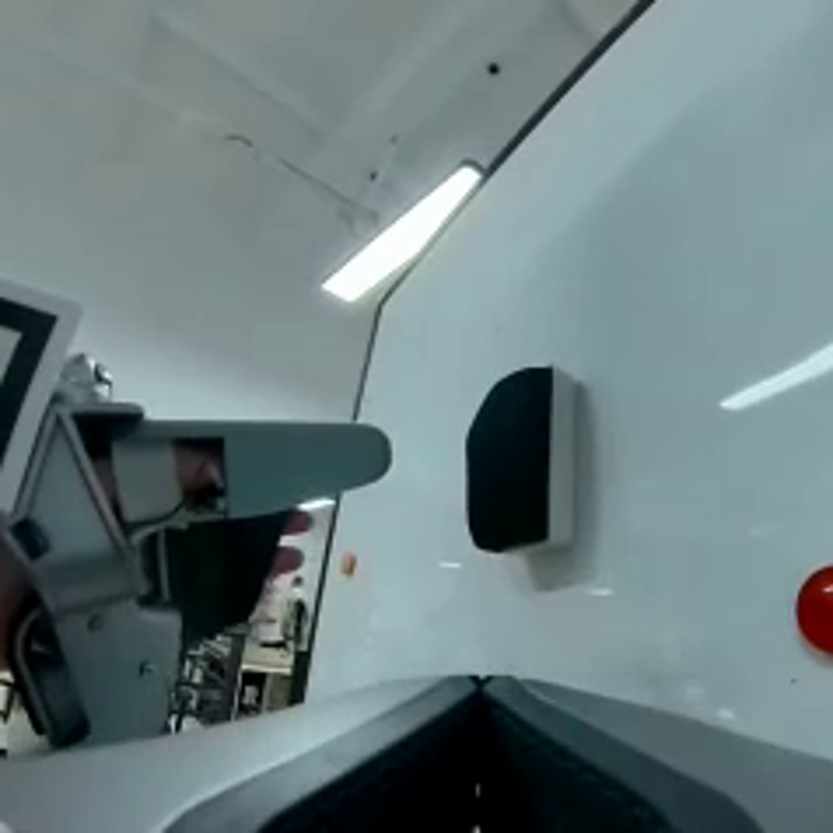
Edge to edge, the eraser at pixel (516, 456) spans 3 inches.
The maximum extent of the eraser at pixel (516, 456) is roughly 4 inches.
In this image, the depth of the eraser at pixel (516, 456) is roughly 12 inches.
